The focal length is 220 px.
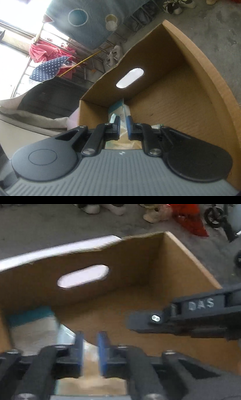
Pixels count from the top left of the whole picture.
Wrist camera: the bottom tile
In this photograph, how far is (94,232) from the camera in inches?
43.77

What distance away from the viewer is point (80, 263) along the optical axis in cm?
27.4

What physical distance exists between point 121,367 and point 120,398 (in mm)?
31

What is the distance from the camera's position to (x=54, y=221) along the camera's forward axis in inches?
43.50

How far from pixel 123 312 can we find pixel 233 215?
38.39 inches

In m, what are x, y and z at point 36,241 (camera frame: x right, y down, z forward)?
(-0.415, -0.303, 0.994)

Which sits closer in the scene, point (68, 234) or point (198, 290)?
point (198, 290)

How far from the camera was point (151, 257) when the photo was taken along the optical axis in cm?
33.7

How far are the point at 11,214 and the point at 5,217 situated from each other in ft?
0.160

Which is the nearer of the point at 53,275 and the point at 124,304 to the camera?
the point at 53,275

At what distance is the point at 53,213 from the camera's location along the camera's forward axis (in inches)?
44.76

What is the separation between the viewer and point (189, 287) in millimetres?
297

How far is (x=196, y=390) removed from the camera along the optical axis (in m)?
0.067

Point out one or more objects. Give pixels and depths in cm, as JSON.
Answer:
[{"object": "open cardboard box", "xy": [176, 267], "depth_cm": 30.9}]

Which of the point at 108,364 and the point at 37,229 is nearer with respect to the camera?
the point at 108,364

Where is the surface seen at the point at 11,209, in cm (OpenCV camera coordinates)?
(-65.0, -55.8, 109.7)

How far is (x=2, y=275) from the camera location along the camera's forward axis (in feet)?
0.730

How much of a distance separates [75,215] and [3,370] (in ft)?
4.032
